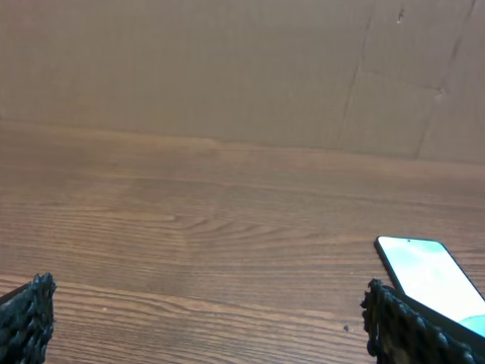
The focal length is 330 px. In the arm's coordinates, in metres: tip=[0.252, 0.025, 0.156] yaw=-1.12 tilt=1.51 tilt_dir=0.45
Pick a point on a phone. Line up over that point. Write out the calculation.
Phone: pixel (428, 277)
Spot straight below the gripper: below the picture
Error right in the picture: about 0.228 m
Error up in the picture: about 0.172 m
Picture right, in the arm's axes = (cos(yaw), sin(yaw)) = (cos(-1.12), sin(-1.12)) = (0.436, -0.900)
Picture up, in the arm's axes = (-sin(yaw), cos(yaw)) = (0.900, 0.436)
Move = error right * picture right + error up * picture up = 0.228 * (0.436, -0.900) + 0.172 * (0.900, 0.436) = (0.254, -0.130) m
New position = tip + move = (0.252, 0.025) + (0.254, -0.130) = (0.506, -0.105) m
Distance to move = sqrt(0.254^2 + (-0.130)^2) = 0.285 m
Lined up before the move (within 0.02 m)? 0.285 >= 0.02, so no
